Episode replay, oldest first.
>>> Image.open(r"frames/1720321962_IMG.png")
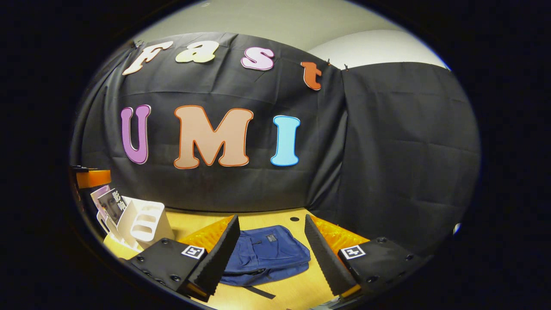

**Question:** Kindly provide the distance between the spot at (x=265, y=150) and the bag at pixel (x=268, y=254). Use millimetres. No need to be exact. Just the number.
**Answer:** 504

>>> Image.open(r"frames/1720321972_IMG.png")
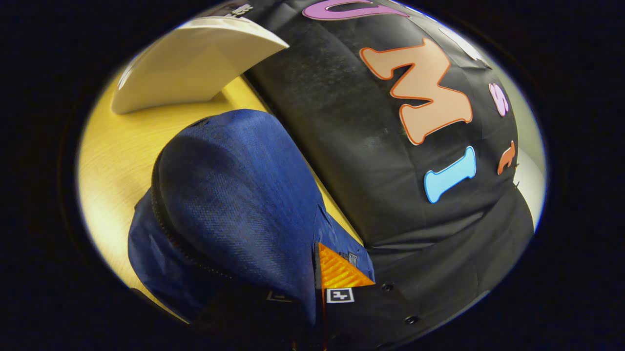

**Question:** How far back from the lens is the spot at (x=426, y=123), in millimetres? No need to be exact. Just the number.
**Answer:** 319

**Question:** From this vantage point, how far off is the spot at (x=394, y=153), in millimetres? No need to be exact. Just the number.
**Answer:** 386

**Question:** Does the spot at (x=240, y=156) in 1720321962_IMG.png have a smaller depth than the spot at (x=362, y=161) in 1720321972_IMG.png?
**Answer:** No.

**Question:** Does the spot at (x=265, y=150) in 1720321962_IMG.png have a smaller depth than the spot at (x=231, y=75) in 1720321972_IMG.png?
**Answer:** No.

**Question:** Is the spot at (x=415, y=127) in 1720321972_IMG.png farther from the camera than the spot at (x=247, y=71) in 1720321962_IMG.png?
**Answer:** No.

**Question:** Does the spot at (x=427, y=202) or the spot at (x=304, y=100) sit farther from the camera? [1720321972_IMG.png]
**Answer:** spot at (x=427, y=202)

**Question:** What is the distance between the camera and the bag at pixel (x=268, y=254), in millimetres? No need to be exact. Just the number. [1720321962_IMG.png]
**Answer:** 328

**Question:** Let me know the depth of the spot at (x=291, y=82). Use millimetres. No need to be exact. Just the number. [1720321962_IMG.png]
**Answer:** 675

